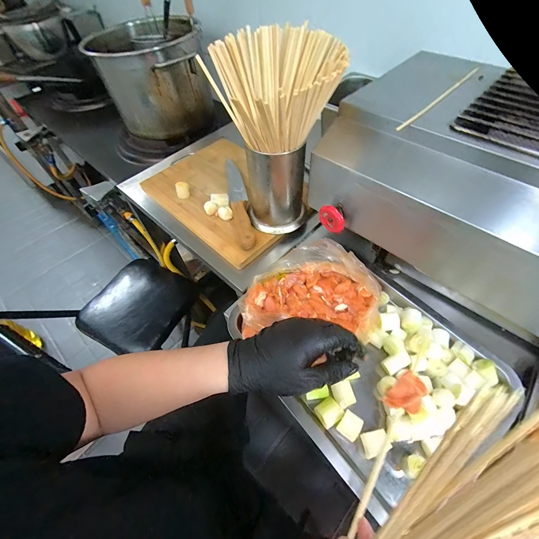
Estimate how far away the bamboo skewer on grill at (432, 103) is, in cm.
37.6
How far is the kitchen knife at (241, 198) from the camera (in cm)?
55.7
